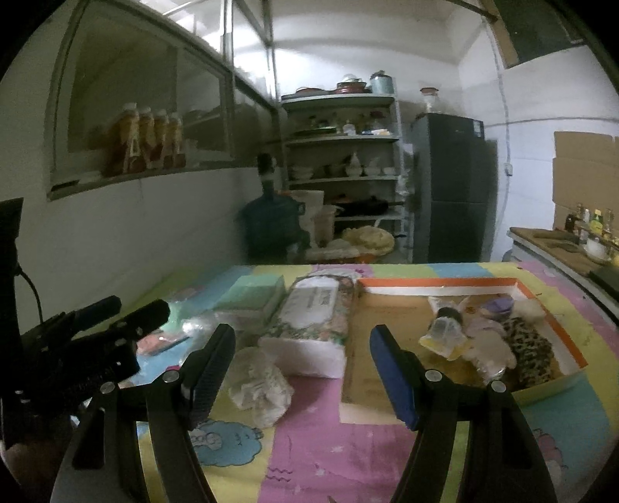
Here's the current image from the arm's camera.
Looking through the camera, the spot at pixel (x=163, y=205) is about fifty-four centimetres away.
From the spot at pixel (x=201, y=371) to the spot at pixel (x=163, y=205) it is sixty-one centimetres.
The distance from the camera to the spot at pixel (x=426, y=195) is one hundred seventy-five centimetres.
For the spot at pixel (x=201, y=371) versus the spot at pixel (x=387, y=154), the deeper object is the spot at pixel (x=387, y=154).
